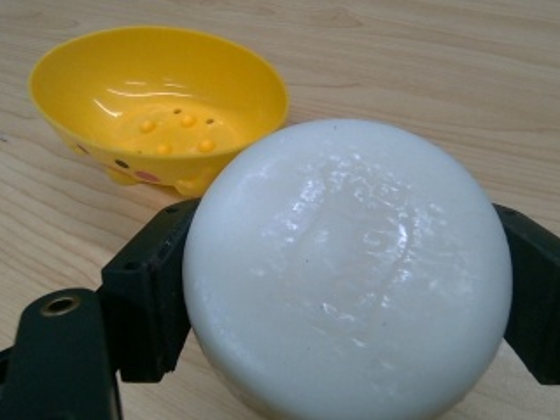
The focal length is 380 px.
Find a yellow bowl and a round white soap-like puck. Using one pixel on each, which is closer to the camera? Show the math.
Yellow bowl: at (156, 97), depth ≈ 19.9 cm
Round white soap-like puck: at (347, 259), depth ≈ 6.9 cm
Compare the depths: 6.9 < 19.9
Closer: round white soap-like puck
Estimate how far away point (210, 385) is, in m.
0.15
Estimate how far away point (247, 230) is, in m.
0.07
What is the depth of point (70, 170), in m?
0.21
